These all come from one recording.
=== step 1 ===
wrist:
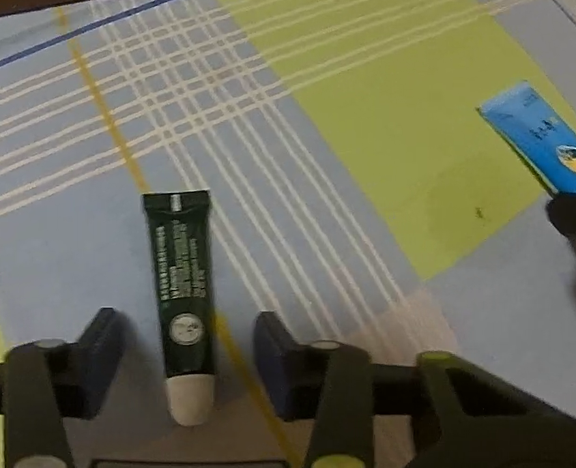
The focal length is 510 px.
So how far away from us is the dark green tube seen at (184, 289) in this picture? 148 mm, roughly.
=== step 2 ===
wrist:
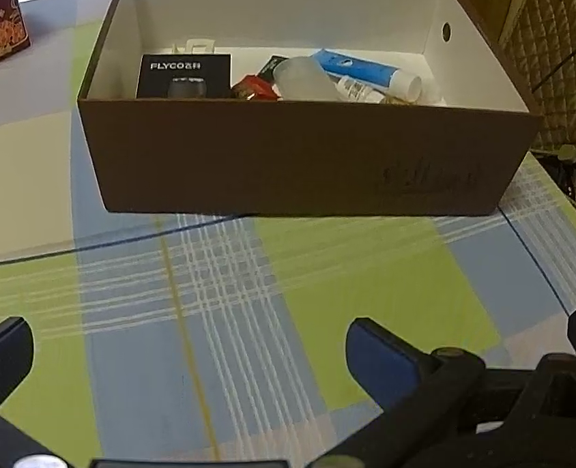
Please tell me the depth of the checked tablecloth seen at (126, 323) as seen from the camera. 325 mm.
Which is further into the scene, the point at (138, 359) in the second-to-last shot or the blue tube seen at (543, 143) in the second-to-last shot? The blue tube seen at (543, 143) in the second-to-last shot, it's more distant.
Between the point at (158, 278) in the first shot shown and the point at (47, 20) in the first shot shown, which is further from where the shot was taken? I'd go with the point at (47, 20) in the first shot shown.
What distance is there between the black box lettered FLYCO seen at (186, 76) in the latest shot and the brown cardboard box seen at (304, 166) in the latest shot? ~127 mm
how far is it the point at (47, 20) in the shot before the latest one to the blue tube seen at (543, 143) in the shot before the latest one Looks like 234 mm.
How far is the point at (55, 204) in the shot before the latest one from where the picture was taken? Roughly 165 mm from the viewpoint.
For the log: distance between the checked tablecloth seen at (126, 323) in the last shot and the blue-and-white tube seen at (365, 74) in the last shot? Looks like 312 mm.
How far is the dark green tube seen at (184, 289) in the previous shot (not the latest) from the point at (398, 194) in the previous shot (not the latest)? Straight line: 92 mm.
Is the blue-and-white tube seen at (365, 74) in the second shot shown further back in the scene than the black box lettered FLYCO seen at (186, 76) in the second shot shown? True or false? True
